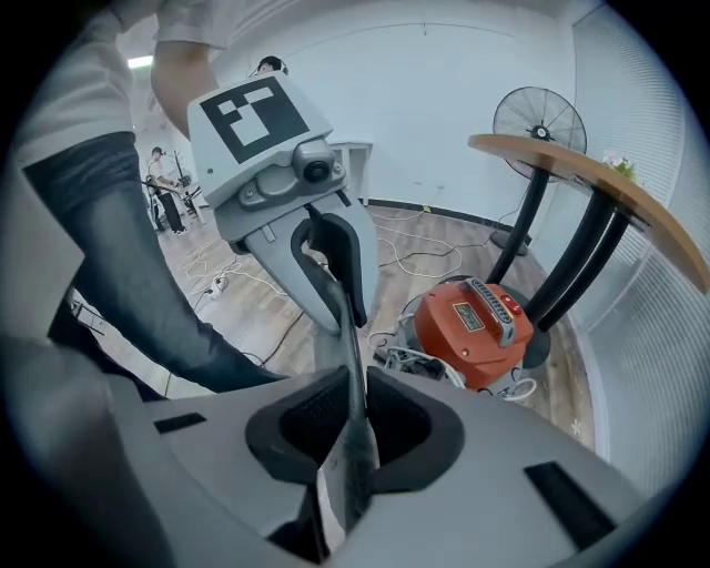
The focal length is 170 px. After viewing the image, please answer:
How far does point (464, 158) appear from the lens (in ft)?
4.20

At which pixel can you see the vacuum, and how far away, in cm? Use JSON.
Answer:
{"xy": [478, 326], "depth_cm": 24.6}

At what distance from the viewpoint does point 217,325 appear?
2.546ft

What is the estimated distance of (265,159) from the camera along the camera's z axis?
0.07m

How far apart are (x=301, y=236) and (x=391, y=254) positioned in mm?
1147

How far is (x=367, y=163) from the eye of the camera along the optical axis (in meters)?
1.71

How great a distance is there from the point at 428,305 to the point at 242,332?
2.917 ft

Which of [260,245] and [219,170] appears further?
[260,245]

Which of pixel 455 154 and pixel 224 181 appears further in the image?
pixel 455 154

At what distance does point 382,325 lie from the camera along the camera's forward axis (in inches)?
29.99

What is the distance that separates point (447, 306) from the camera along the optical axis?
0.28 metres

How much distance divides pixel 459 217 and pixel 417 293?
4.772 ft

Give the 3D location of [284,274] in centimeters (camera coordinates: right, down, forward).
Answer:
(-4.8, -0.6, 10.5)

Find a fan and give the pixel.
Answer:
(537, 127)

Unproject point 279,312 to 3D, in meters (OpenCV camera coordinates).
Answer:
(-0.415, 0.148, 0.829)

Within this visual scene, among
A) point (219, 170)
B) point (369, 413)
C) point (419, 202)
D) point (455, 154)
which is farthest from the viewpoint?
point (419, 202)

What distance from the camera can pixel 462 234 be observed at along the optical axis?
1.44m

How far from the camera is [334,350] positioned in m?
0.12

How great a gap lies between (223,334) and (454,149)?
7.871 ft
